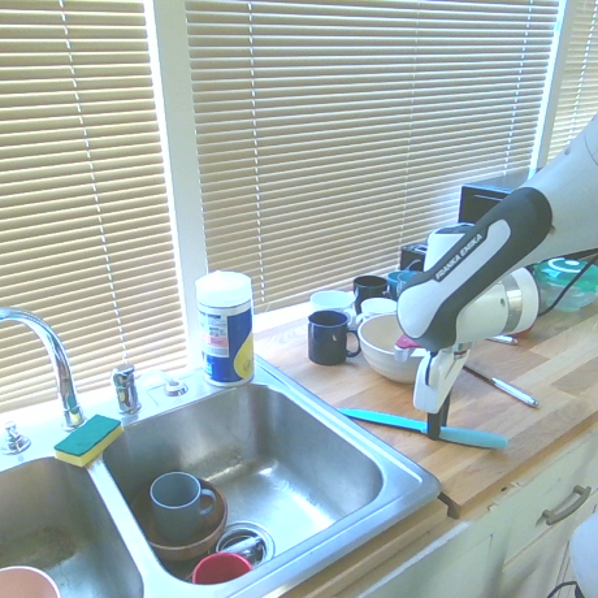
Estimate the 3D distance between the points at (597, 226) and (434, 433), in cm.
47.0
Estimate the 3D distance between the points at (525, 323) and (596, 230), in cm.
20.2
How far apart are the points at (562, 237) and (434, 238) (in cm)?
24.6
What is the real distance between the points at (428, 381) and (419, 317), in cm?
14.2
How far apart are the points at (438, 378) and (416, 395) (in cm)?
4.2
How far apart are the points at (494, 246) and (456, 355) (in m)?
0.29
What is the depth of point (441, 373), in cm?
73.1
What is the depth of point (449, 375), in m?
0.78
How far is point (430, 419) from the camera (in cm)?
83.8
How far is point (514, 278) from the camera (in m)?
0.65
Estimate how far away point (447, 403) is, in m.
0.85
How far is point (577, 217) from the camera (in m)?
0.47
